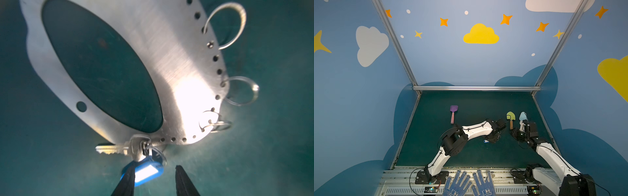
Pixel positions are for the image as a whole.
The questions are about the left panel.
Next target the keys at [122, 149]: what gripper-frame move gets the fingertips there? I need it in m. Answer in JSON. Count right and up and forward as positive. -> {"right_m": -0.030, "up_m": 0.006, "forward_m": 0.017}
